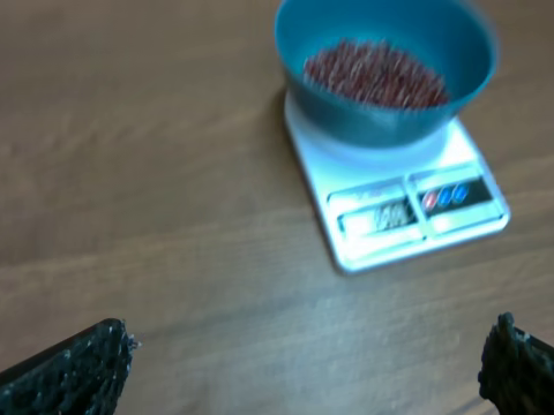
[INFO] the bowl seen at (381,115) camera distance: 24 cm
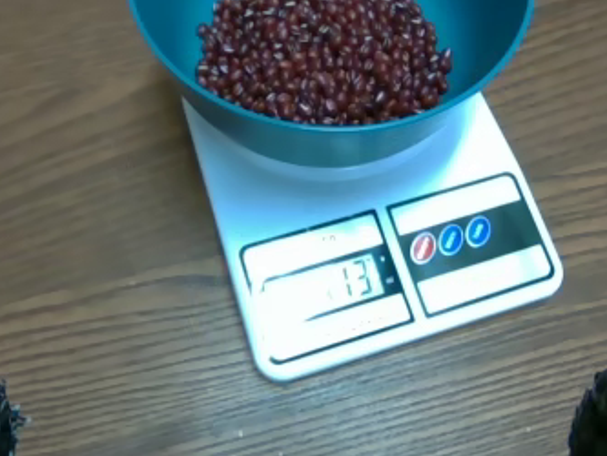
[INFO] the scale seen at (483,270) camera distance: 28 cm
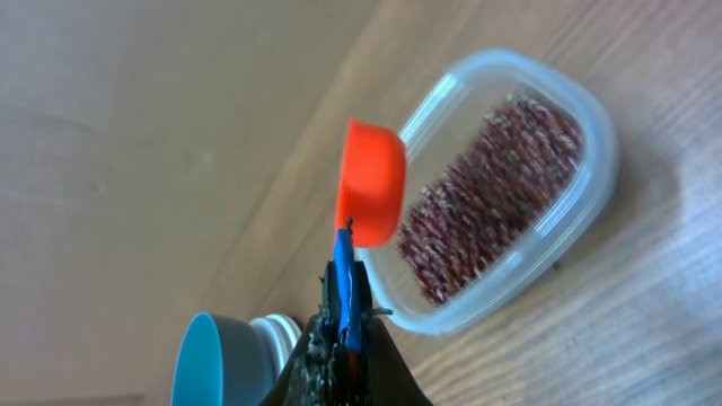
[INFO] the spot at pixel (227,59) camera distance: 44 cm
